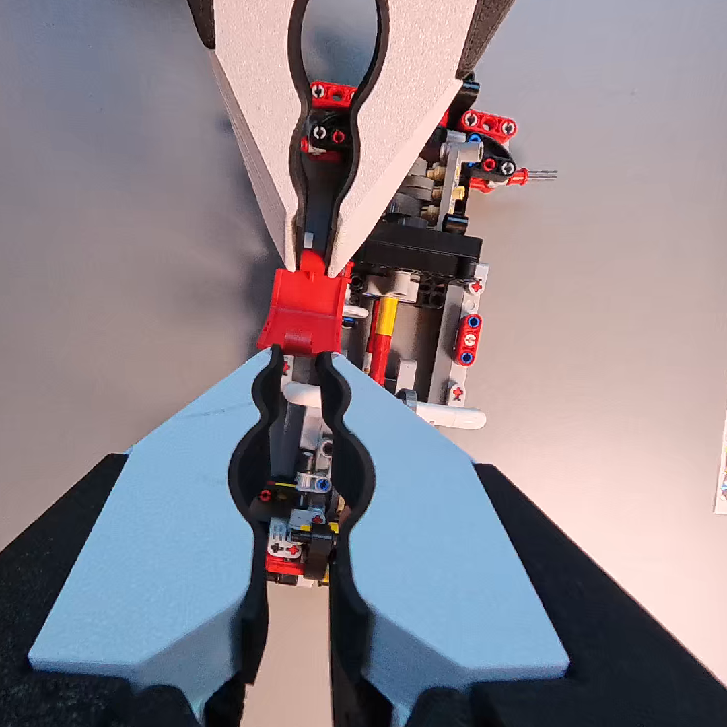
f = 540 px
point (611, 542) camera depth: 28.6 centimetres
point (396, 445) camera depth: 9.9 centimetres
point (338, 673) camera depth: 25.4 centimetres
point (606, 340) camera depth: 28.3 centimetres
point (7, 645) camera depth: 5.8 centimetres
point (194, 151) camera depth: 24.9 centimetres
